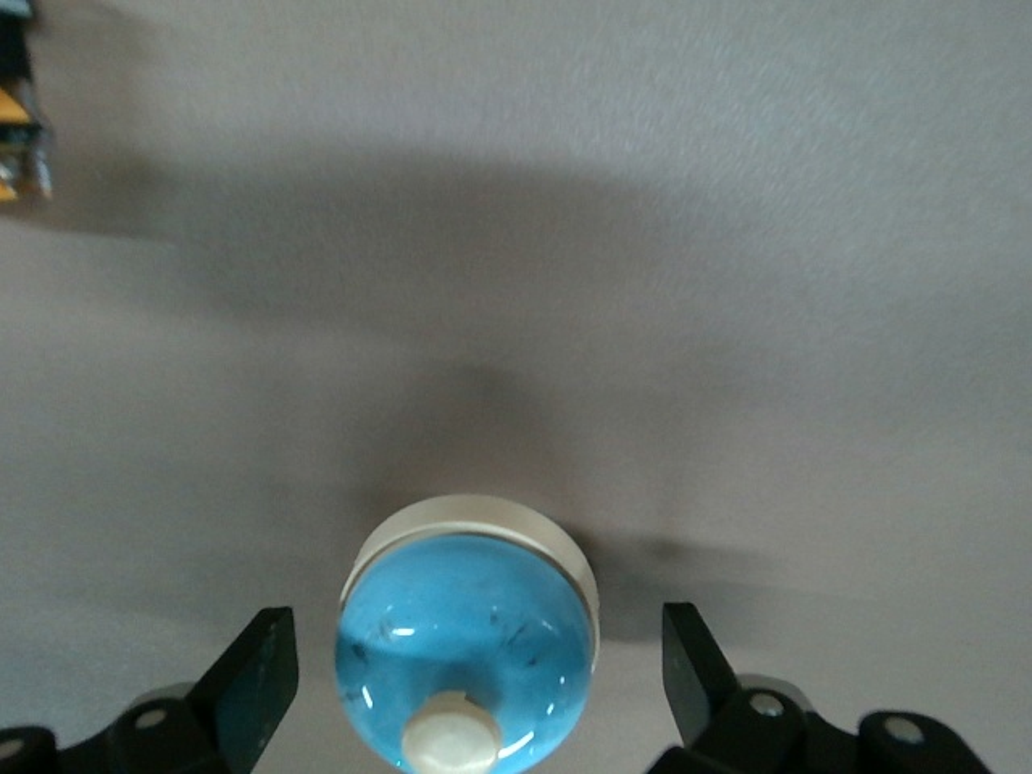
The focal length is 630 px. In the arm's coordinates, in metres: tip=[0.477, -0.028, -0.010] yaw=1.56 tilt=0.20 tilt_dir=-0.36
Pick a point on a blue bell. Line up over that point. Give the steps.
Blue bell: at (468, 632)
Going straight down, the gripper lands at: (478, 616)
Error right in the image ≈ 0.003 m
Error up in the image ≈ 0.022 m, ignoring height (the point only appears below the landing spot because of the viewpoint)
Image right, in the arm's axes = (cos(yaw), sin(yaw)) = (cos(1.56), sin(1.56)) = (0.011, 1.000)
Image up, in the arm's axes = (-sin(yaw), cos(yaw)) = (-1.000, 0.011)
Move = error right · image right + error up · image up = 0.003 · (0.011, 1.000) + 0.022 · (-1.000, 0.011) = (-0.022, 0.003) m
New position = tip + move = (0.477, -0.028) + (-0.022, 0.003) = (0.455, -0.025) m
Distance to move = √((-0.022)² + 0.003²) = 0.022 m
Lined up before moving (within 0.02 m)? 0.022 ≥ 0.02, so no
